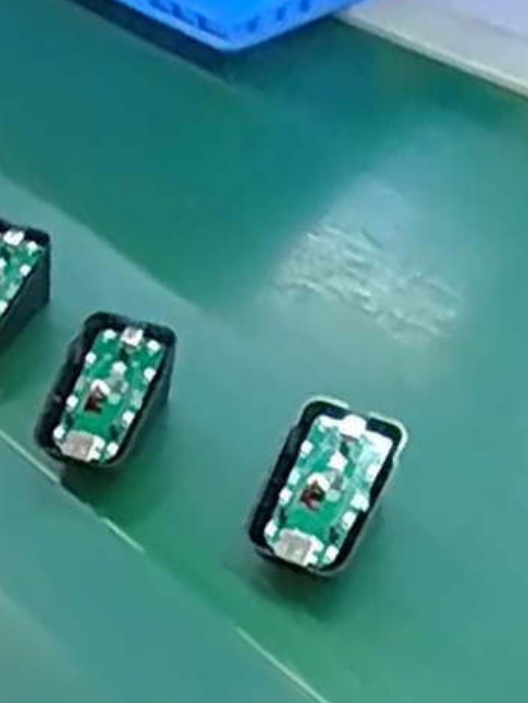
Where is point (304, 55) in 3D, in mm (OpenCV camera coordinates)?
(27, -206, 823)

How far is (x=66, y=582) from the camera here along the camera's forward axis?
462 millimetres

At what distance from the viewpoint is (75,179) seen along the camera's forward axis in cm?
81.7

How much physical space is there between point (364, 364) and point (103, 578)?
0.173 meters

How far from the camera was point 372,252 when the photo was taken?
62.1cm

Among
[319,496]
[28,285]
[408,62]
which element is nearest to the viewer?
[319,496]

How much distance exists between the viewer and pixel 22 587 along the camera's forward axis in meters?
0.452

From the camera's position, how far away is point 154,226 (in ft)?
2.753

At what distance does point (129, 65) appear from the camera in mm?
810

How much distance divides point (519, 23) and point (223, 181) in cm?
22.6

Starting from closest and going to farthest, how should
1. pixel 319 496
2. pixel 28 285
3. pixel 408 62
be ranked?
1. pixel 319 496
2. pixel 28 285
3. pixel 408 62

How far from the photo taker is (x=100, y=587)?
0.468 metres

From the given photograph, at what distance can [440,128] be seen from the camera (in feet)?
2.688

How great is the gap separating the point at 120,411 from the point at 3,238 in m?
0.123

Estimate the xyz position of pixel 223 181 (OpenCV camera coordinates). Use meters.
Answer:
(-0.030, -0.122, 0.843)

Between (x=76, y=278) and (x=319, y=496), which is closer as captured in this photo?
(x=319, y=496)

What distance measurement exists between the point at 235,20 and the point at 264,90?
8.1 cm

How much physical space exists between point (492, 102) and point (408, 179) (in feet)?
0.251

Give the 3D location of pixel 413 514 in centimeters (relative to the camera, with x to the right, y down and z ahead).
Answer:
(10.1, 11.2, 80.6)

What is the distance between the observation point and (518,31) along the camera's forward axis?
804mm

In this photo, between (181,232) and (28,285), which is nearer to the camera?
(28,285)

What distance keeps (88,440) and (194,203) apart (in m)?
0.386

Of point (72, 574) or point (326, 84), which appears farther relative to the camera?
point (326, 84)
